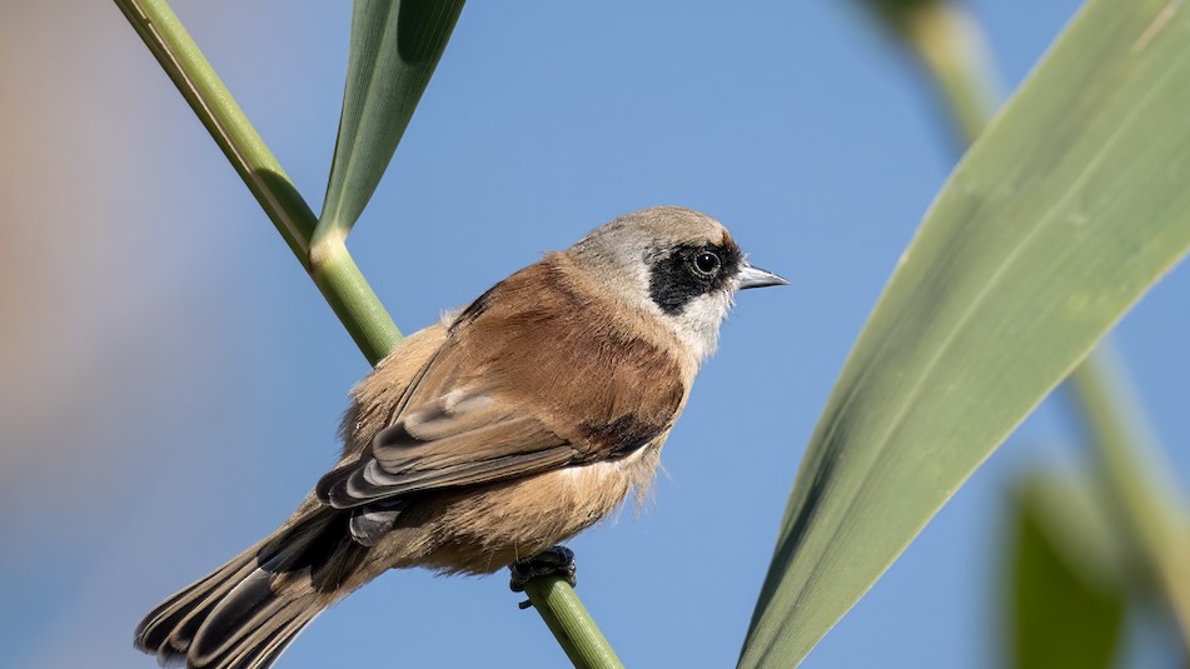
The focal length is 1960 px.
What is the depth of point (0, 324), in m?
0.28
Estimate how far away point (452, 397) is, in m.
0.26
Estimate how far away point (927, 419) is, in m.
0.17
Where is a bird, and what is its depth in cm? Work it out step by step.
Position in the image: (478, 440)
Edge pixels: (167, 665), (738, 246)
Span in the image = √((738 - 167)² + (665 - 246)²) = 708 px
Real span ≈ 9.8 cm
Distance from the camera = focal length · real span / span in the image = 1960 · 9.8 / 708 = 27.1 cm
